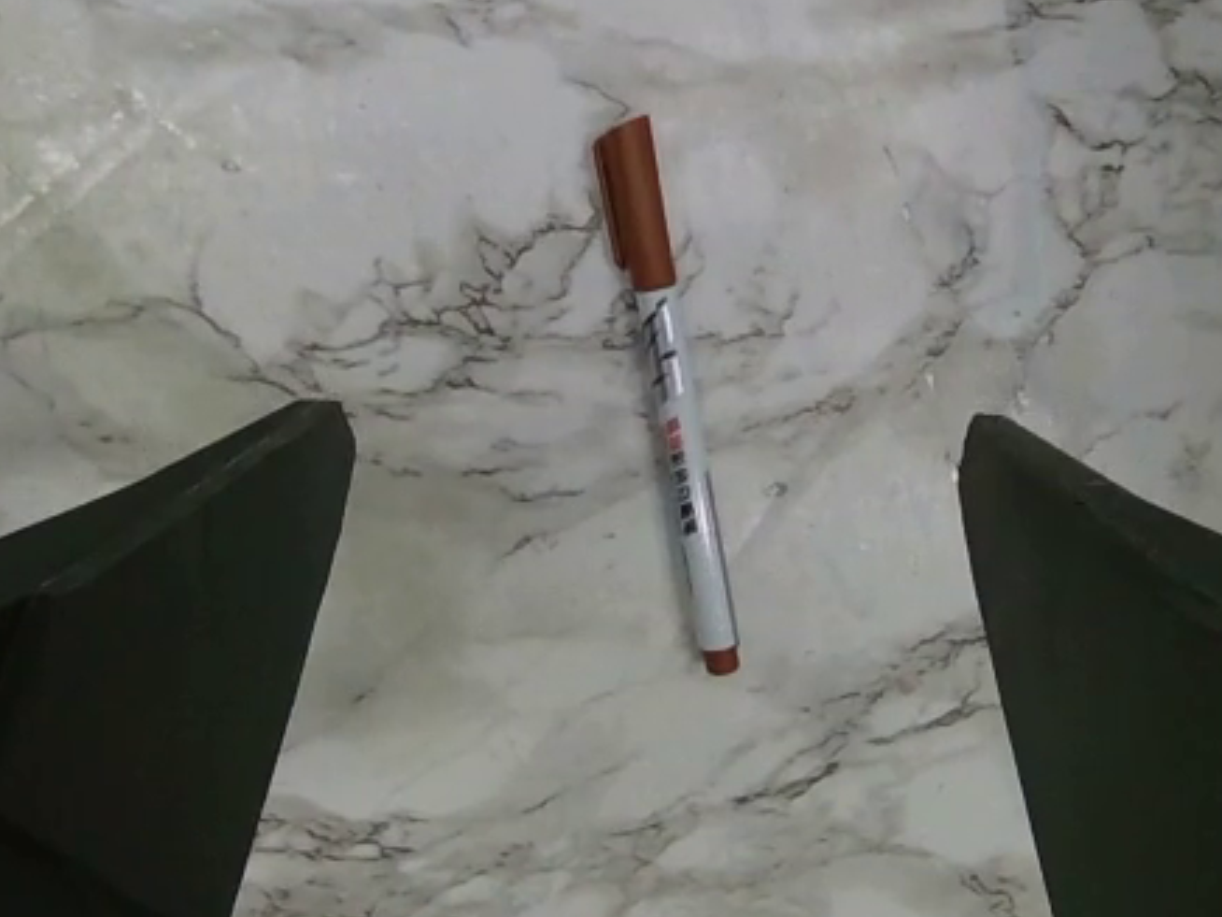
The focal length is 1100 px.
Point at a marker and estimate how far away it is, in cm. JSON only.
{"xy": [629, 150], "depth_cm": 26.4}
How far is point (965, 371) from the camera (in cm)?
29.9
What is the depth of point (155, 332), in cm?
24.9
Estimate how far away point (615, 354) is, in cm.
27.6
